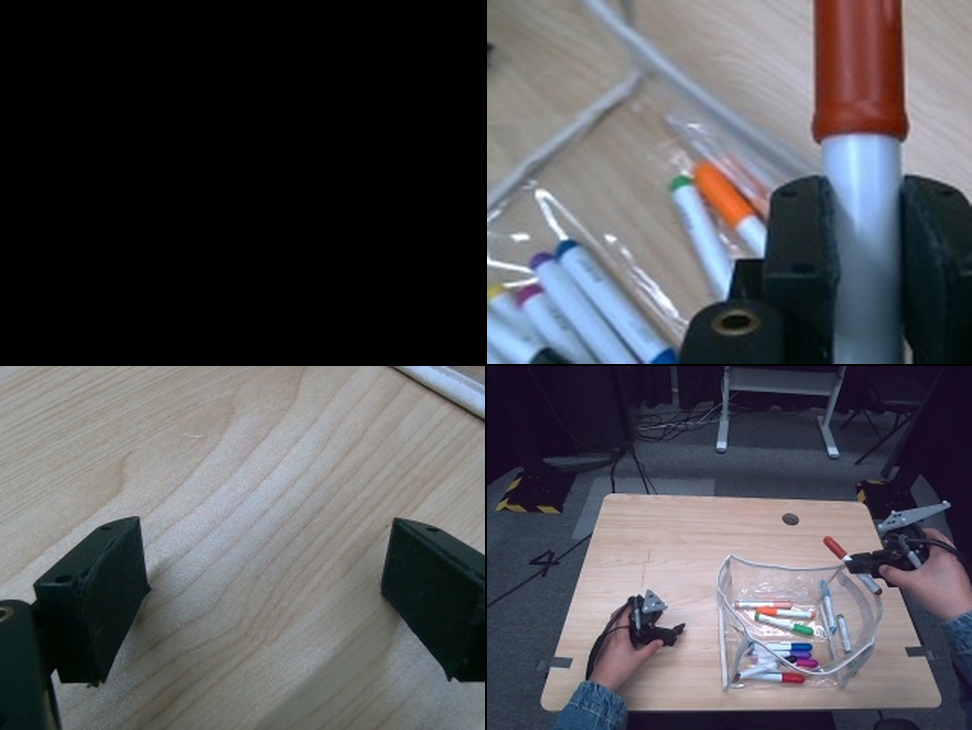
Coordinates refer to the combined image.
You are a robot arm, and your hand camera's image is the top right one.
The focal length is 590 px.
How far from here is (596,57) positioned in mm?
413

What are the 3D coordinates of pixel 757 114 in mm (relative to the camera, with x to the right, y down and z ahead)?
(19, -43, 377)

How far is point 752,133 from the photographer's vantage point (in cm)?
37.2

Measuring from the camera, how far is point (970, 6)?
38.5 centimetres

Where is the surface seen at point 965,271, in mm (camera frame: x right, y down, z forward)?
(30, 11, 71)

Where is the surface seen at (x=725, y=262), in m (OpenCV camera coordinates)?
(-0.001, 0.045, 0.330)

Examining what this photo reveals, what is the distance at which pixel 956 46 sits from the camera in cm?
37.4

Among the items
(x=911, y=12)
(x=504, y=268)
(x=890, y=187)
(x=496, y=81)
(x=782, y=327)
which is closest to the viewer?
(x=782, y=327)

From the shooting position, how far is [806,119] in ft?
1.21

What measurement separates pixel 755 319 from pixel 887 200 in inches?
1.65

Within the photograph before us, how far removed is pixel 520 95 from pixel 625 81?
0.07 metres

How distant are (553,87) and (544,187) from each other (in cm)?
7.2

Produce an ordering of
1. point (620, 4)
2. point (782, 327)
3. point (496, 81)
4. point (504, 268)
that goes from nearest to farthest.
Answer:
point (782, 327)
point (620, 4)
point (504, 268)
point (496, 81)

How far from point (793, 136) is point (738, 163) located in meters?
0.04

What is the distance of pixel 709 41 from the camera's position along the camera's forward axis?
40.4 cm

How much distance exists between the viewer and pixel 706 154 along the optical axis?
0.37 m

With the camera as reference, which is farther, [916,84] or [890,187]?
[916,84]

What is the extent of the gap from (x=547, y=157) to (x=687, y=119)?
0.293 feet

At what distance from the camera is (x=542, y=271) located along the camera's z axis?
1.125ft

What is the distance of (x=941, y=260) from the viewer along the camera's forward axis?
0.248ft

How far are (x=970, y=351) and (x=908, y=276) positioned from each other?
2.2 cm

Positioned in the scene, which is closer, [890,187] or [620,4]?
[890,187]

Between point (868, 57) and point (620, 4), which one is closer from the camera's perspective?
point (868, 57)
